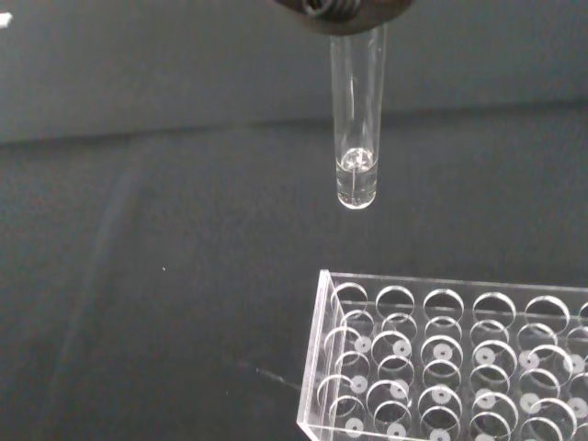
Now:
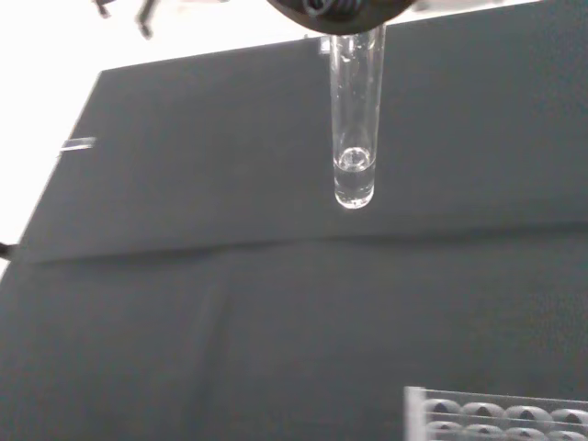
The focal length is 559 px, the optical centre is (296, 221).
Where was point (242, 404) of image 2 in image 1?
[154, 298]
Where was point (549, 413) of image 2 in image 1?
[476, 298]
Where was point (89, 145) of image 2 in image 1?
[5, 23]
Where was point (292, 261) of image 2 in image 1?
[219, 149]
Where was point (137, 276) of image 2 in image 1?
[47, 165]
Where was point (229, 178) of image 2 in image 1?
[155, 60]
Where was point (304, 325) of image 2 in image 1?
[228, 216]
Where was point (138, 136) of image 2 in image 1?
[57, 14]
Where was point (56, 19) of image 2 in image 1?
out of view
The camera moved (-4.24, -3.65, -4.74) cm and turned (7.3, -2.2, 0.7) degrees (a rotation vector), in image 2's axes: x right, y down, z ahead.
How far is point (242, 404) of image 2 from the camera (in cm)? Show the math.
In image 1: (154, 298)
Lens distortion: small
Without the rotation = (154, 298) rotated by (-7.3, 2.2, -0.7) degrees = (175, 373)
Parallax in x = 175 - 242 = -67 px
Pixels from centre = 175 - 296 = -121 px
Depth = (focal length * move right - pixels from centre * move ahead) / parallax = (559 * (-4.24) - (-121) * (-4.74)) / (-67) = (-2370.16 - 573.54) / (-67) = -2943.7 / (-67) = 43.9 cm
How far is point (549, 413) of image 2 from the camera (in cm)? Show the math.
In image 1: (476, 298)
Lens distortion: small
Without the rotation = (476, 298) rotated by (-7.3, 2.2, -0.7) degrees = (507, 371)
Parallax in x = 507 - 549 = -42 px
Pixels from centre = 507 - 296 = 211 px
Depth = (focal length * move right - pixels from centre * move ahead) / parallax = (559 * (-4.24) - 211 * (-4.74)) / (-42) = (-2370.16 - (-1000.14)) / (-42) = -1370.02 / (-42) = 32.6 cm
